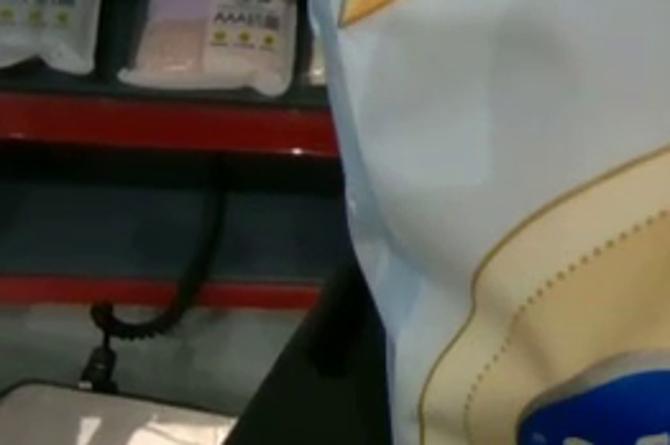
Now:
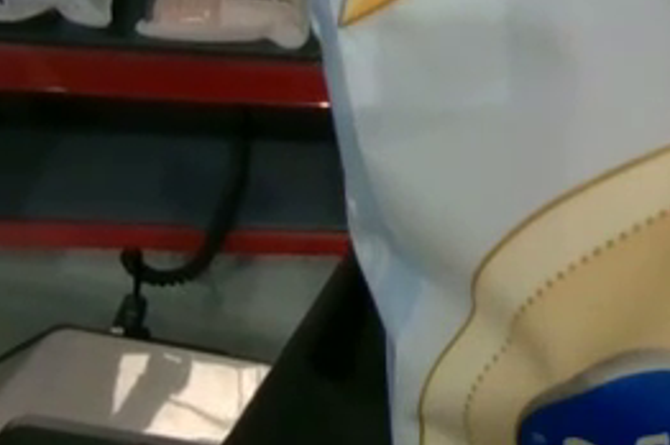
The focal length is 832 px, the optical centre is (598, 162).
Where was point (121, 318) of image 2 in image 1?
[89, 372]
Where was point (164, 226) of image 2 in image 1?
[135, 279]
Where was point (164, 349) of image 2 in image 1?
[133, 403]
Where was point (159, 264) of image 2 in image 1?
[129, 318]
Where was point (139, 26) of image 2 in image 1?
[121, 75]
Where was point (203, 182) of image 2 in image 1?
[176, 234]
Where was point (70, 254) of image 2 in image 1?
[36, 309]
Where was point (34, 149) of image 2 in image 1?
[4, 202]
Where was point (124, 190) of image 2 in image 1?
[95, 242]
